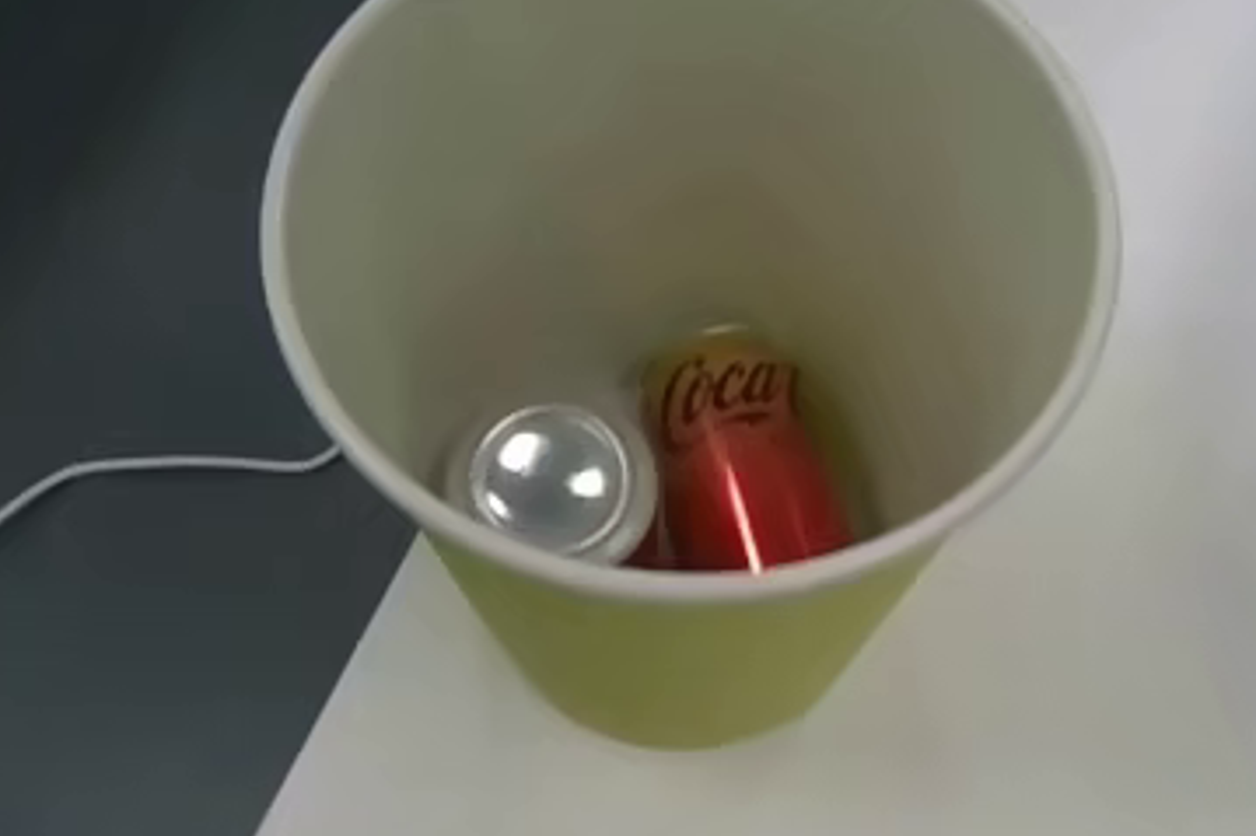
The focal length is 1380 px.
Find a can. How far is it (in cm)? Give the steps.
Position in the image: (736, 463)
Edges: (664, 476), (807, 428)
Span in the image = sqrt((807 - 664)**2 + (476 - 428)**2) = 151 px
Real span ~ 5.6 cm
Distance from the camera = focal length * real span / span in the image = 1380 * 5.6 / 151 = 51.2 cm
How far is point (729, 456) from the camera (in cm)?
48.8
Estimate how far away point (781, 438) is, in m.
0.495
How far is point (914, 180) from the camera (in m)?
0.418
